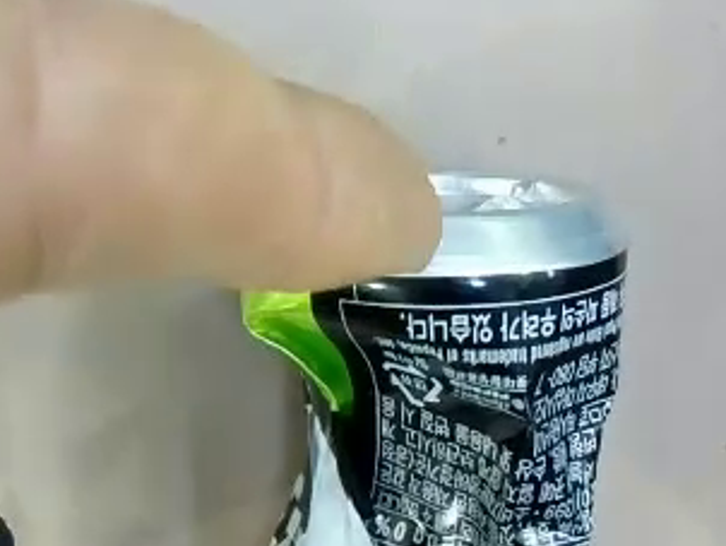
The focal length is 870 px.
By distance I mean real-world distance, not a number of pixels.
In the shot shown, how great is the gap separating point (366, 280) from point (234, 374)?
5.1 cm

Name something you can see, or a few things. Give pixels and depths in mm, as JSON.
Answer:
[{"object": "dented dark drink can", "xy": [453, 515], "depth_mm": 108}]

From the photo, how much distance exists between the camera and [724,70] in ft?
0.474

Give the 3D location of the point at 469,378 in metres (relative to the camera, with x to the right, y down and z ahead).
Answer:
(0.013, 0.013, 0.105)

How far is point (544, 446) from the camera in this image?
0.107 metres

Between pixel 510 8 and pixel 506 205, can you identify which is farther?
pixel 510 8

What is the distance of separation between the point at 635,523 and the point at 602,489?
0.038 ft

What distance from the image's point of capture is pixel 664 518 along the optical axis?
0.533ft

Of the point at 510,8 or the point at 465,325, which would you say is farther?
the point at 510,8

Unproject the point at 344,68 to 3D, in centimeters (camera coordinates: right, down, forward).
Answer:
(-0.2, -3.3, 13.7)

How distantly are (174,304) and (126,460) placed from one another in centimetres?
3.0

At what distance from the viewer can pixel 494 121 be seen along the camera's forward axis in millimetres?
142

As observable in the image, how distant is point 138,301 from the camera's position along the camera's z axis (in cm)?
14.2

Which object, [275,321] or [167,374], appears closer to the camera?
[275,321]

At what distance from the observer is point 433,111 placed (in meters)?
0.140

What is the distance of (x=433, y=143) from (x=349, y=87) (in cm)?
1.6

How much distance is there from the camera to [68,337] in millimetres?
141

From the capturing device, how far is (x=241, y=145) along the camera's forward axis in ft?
0.242
